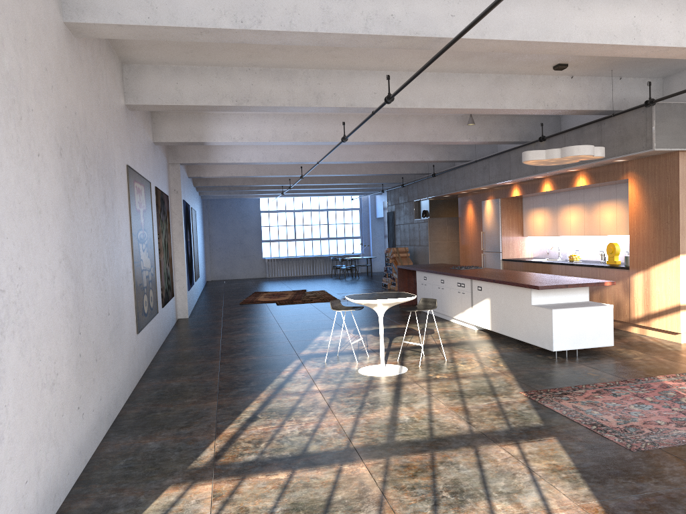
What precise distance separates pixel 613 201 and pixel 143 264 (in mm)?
7901

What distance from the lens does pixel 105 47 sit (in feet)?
20.8

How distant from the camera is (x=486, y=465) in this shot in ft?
14.2

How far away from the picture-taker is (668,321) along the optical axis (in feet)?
28.1

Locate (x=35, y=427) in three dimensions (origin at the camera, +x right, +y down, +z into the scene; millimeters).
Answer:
(-1971, 938, 3519)

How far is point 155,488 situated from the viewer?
4137 mm

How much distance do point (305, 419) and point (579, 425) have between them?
246cm

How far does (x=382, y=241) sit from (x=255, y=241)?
18.9 ft

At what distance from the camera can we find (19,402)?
3.28 metres

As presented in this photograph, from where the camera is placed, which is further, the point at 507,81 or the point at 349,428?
the point at 507,81

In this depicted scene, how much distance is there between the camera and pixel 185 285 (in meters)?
13.4

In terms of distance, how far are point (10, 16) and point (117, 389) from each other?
12.3 feet

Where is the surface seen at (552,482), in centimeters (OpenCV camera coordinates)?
(124, 143, 398)

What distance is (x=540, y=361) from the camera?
7629 millimetres

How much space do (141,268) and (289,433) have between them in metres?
4.02

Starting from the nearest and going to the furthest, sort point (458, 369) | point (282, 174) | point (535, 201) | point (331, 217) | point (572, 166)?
point (458, 369) < point (572, 166) < point (535, 201) < point (282, 174) < point (331, 217)

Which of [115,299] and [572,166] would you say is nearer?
[115,299]

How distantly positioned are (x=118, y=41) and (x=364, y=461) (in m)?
5.29

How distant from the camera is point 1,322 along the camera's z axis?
3079mm

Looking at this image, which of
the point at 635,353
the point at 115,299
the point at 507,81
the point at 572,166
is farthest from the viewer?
the point at 572,166

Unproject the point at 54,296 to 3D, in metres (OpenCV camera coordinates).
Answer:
(-2.13, 0.18, 4.03)

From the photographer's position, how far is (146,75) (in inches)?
295

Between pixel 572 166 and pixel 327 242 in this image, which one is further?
pixel 327 242
